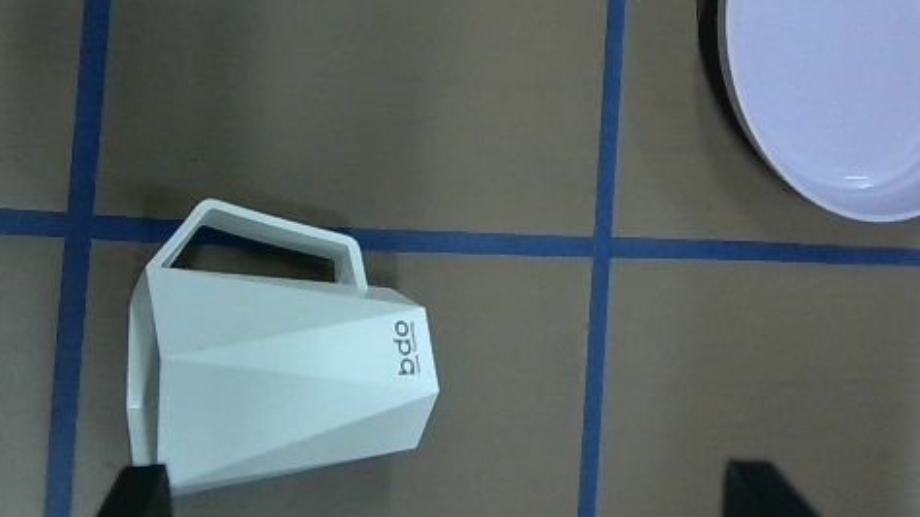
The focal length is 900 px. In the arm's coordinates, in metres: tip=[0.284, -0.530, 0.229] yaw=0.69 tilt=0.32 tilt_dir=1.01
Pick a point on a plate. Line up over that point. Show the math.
Plate: pixel (856, 30)
Going straight down, the gripper lands at: (273, 308)
Offset right in the image ≈ 0.327 m
Offset up in the image ≈ 0.118 m
Image right, in the arm's axes = (cos(yaw), sin(yaw)) = (cos(0.69), sin(0.69)) = (0.771, 0.637)
Image up, in the arm's axes = (-sin(yaw), cos(yaw)) = (-0.637, 0.771)
Move = offset right × image right + offset up × image up = 0.327 × (0.771, 0.637) + 0.118 × (-0.637, 0.771) = (0.177, 0.299) m
New position = tip + move = (0.284, -0.530) + (0.177, 0.299) = (0.461, -0.231) m
Length of the move = √(0.177² + 0.299²) = 0.347 m
Lined up before the move (within 0.02 m)? 0.347 ≥ 0.02, so no
